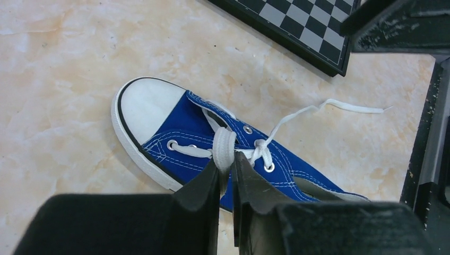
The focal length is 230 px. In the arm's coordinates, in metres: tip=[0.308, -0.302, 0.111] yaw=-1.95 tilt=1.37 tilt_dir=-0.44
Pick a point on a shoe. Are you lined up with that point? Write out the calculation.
Shoe: pixel (177, 129)
Going straight down, the gripper lands at: (228, 157)
Gap right in the picture ≈ -0.033 m
Gap up in the picture ≈ 0.041 m
Picture right, in the arm's axes = (cos(yaw), sin(yaw)) = (cos(-1.95), sin(-1.95)) = (-0.370, -0.929)
Picture up, in the arm's axes = (-sin(yaw), cos(yaw)) = (0.929, -0.370)
Move = gap right × picture right + gap up × picture up = -0.033 × (-0.370, -0.929) + 0.041 × (0.929, -0.370) = (0.050, 0.015) m
Target = tip + move = (0.308, -0.302) + (0.050, 0.015) = (0.358, -0.287) m
Distance to move = √(0.050² + 0.015²) = 0.052 m
Lined up (within 0.02 m)? 0.052 ≥ 0.02, so no
